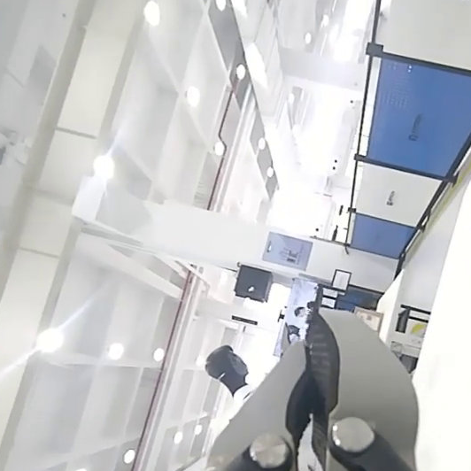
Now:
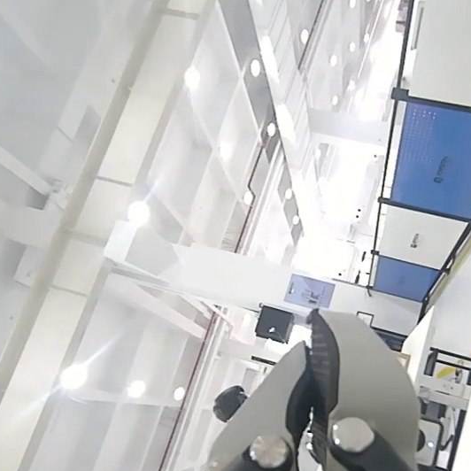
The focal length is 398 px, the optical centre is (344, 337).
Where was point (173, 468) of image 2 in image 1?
[158, 428]
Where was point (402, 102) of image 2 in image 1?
[377, 57]
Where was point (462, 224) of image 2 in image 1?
[436, 182]
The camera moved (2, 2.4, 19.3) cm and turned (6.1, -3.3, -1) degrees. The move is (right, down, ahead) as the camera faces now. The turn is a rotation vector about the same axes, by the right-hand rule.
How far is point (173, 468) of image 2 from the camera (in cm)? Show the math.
In image 1: (158, 428)
Lens distortion: small
Without the rotation = (158, 428) rotated by (-6.1, 3.3, 1) degrees = (178, 468)
Disparity in x = 178 - 173 = 5 px, too small to triangulate
Depth ≈ 478.1 cm
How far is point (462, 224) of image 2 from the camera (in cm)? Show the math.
In image 1: (436, 182)
Lens distortion: small
Without the rotation = (436, 182) rotated by (-6.1, 3.3, 1) degrees = (459, 229)
Disparity in y = 229 - 224 = 5 px, too small to triangulate
Depth ≈ 348.8 cm
